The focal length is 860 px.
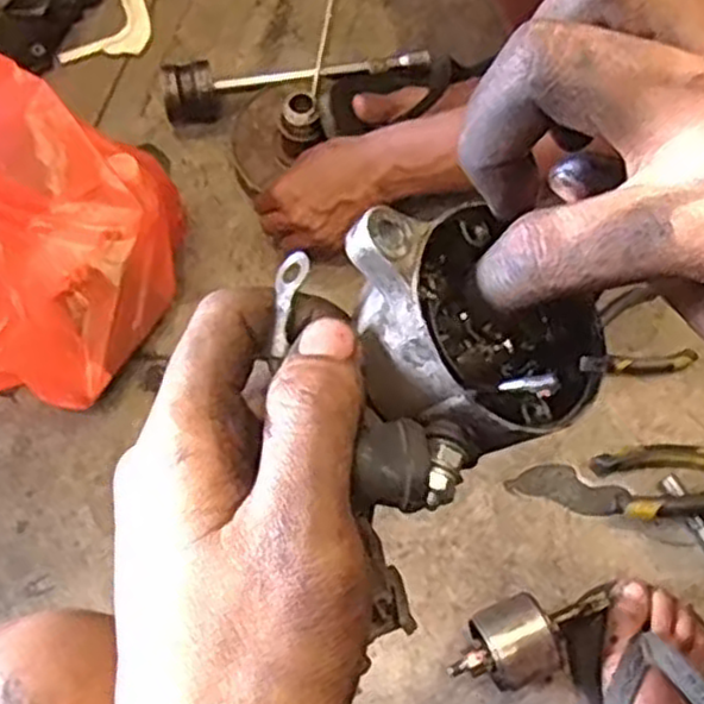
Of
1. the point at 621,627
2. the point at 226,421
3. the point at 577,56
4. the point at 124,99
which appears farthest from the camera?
the point at 124,99

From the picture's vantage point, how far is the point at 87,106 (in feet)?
2.88

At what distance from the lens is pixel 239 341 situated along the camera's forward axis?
21.6cm

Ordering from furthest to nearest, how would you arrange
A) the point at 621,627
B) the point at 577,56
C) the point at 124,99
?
the point at 124,99 → the point at 621,627 → the point at 577,56

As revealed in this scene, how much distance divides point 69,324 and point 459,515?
359 millimetres

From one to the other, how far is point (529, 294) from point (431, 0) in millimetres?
810

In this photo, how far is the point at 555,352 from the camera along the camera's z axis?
0.23 m

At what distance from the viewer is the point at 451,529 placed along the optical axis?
2.338ft

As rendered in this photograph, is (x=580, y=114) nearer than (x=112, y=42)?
Yes

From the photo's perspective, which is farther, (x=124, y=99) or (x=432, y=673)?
(x=124, y=99)

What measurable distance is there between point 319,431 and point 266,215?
58.5cm

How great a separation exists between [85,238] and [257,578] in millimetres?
571

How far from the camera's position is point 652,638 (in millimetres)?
635

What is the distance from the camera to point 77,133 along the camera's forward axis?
2.414 ft

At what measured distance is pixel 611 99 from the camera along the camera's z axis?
18.1 centimetres

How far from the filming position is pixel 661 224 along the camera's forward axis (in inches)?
7.01

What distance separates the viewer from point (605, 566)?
2.312 ft

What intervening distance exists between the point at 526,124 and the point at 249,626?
124 mm

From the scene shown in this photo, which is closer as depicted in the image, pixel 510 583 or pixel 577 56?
pixel 577 56

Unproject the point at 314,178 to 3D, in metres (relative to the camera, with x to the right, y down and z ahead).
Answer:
(-0.031, -0.143, 0.713)

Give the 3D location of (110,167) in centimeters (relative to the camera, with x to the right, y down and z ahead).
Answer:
(-20.3, -15.5, 72.0)

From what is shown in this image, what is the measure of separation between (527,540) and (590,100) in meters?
0.58

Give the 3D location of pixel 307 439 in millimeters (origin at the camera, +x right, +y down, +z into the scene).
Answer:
(-10, 19, 187)
